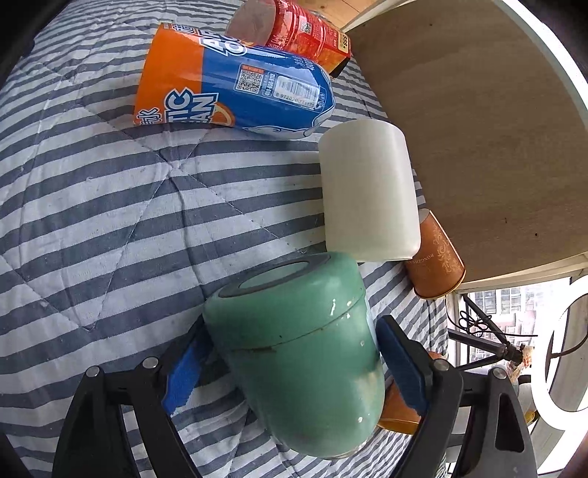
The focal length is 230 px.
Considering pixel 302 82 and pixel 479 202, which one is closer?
pixel 302 82

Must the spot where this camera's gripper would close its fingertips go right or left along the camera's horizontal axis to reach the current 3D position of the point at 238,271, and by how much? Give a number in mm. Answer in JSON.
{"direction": "left", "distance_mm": 34}

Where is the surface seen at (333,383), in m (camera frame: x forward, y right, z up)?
(0.075, 0.014, -0.048)

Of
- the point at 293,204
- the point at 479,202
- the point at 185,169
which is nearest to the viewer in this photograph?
the point at 185,169

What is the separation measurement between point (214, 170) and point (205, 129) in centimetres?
3.2

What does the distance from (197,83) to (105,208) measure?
7.9 cm

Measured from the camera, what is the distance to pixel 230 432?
10.5 cm

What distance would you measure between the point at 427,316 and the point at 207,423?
0.29 m

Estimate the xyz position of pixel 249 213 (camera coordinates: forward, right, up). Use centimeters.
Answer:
(14.0, -2.9, 2.7)

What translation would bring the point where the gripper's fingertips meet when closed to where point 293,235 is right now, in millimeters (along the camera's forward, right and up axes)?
(29, -2, 50)

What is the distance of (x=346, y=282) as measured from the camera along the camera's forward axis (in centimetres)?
8.2

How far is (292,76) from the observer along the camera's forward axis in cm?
10.1

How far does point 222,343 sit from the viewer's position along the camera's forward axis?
0.263 ft

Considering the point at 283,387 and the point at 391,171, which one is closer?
the point at 283,387

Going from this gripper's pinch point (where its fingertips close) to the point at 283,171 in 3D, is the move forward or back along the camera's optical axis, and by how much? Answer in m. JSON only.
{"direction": "forward", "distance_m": 0.031}

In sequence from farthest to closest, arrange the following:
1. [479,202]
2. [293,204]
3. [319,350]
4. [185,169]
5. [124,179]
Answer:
[479,202]
[293,204]
[185,169]
[124,179]
[319,350]

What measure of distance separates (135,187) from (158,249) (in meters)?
0.04

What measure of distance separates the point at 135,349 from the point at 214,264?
0.07 m

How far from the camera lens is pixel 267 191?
0.493 ft

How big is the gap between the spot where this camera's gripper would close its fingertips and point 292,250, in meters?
0.05

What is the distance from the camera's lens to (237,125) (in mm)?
122

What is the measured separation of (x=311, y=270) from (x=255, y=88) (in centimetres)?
9.8

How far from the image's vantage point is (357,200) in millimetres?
138

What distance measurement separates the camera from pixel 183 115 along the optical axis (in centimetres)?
9.3

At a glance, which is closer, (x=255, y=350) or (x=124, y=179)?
(x=255, y=350)

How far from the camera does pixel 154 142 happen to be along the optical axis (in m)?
0.10

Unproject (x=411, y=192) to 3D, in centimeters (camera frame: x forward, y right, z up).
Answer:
(13.7, 8.0, 4.3)
